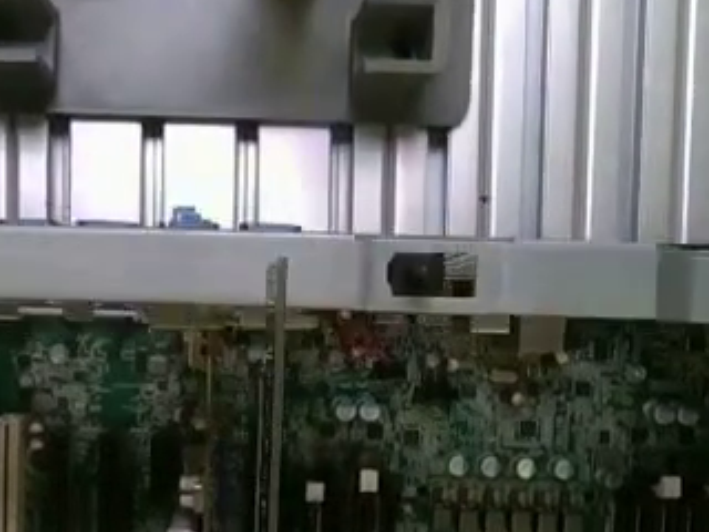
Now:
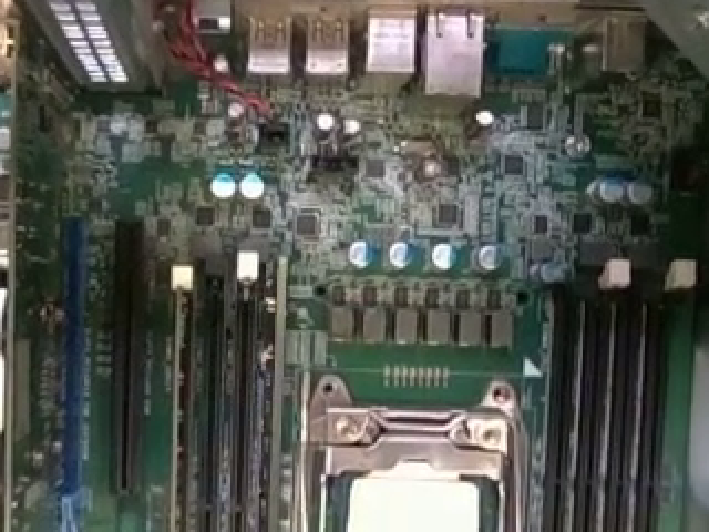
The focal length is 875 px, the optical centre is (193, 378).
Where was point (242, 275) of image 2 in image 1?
[364, 489]
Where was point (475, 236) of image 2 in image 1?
[550, 447]
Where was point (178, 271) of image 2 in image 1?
[312, 486]
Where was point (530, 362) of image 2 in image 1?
out of view
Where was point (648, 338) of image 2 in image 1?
[692, 531]
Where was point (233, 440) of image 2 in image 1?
out of view
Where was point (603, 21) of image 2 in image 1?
hidden
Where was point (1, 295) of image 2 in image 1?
out of view
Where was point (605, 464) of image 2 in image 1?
out of view
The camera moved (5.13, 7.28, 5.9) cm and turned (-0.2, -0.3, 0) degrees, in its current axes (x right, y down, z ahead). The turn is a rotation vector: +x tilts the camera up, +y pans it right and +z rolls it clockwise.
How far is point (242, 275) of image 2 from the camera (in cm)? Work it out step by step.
Match in image 1: (364, 489)
Lens distortion: small
Corrected for the turn = (364, 489) rotated by (0.2, 0.3, 0) degrees = (369, 486)
Disparity in y = 486 - 275 = 211 px
Pixels from centre = 486 - 378 = 108 px
Depth = (focal length × move down - pixels from centre × move ahead) / disparity = (875 × 7.28 - 108 × 5.9) / 211 = (6370 - 637.2) / 211 = 5732.8 / 211 = 27.2 cm
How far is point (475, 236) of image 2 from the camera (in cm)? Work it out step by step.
Match in image 1: (550, 447)
Lens distortion: small
Corrected for the turn = (550, 447) rotated by (0.2, 0.3, 0) degrees = (555, 444)
Disparity in y = 444 - 236 = 208 px
Pixels from centre = 444 - 378 = 66 px
Depth = (focal length × move down - pixels from centre × move ahead) / disparity = (875 × 7.28 - 66 × 5.9) / 208 = (6370 - 389.4) / 208 = 5980.6 / 208 = 28.8 cm
